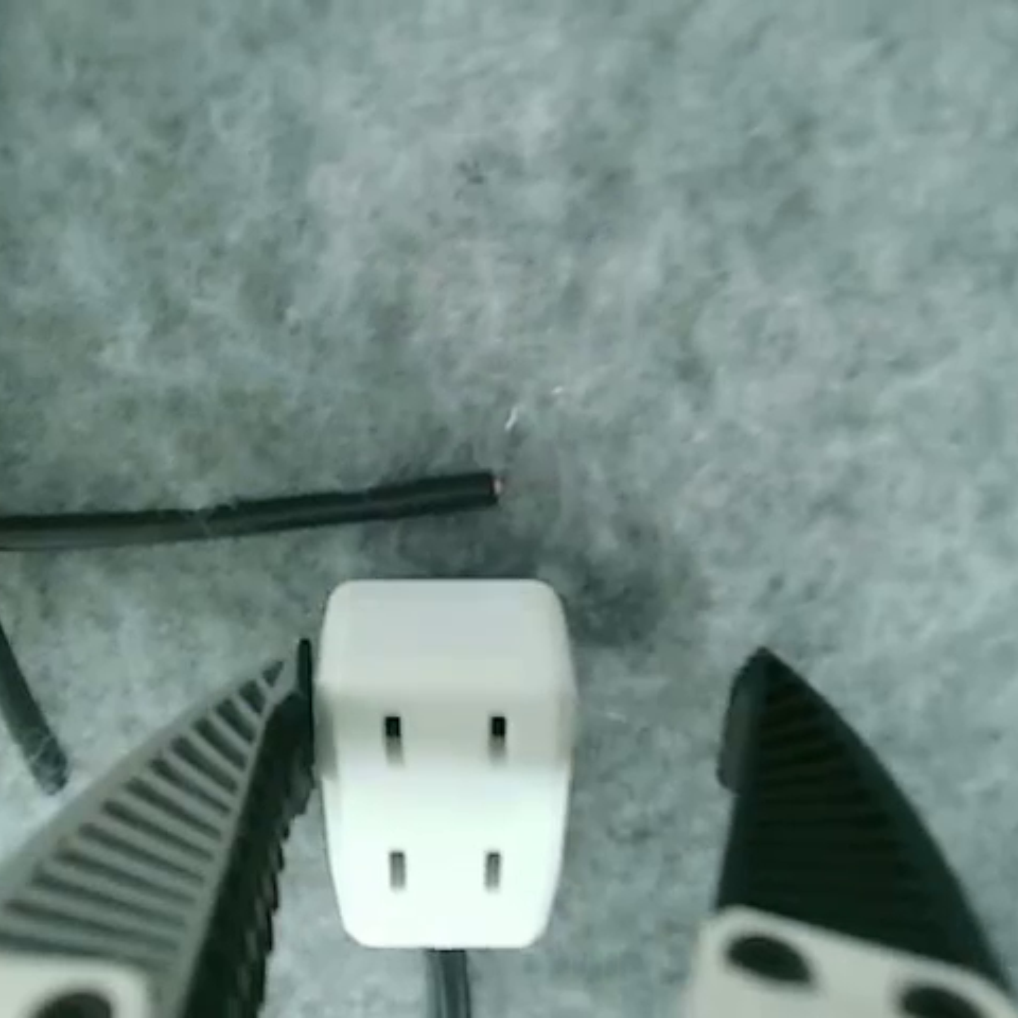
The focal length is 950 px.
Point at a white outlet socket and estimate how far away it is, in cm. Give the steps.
Pixel: (440, 806)
Opposite edges: (321, 798), (569, 798)
Size in pixels = 569 − 321 = 248 px
Physical size ≈ 2.9 cm
Depth = focal length × physical size ÷ size in pixels = 950 × 2.9 ÷ 248 = 11.1 cm
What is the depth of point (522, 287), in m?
0.119
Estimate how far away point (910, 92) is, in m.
0.109
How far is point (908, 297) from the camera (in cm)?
11.6
